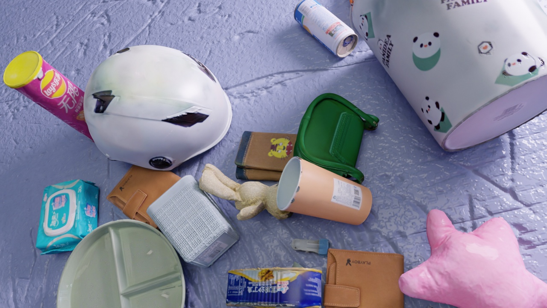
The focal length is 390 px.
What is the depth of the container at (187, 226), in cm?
61.8
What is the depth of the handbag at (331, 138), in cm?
61.7
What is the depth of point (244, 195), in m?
0.576
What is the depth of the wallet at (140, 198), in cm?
70.0
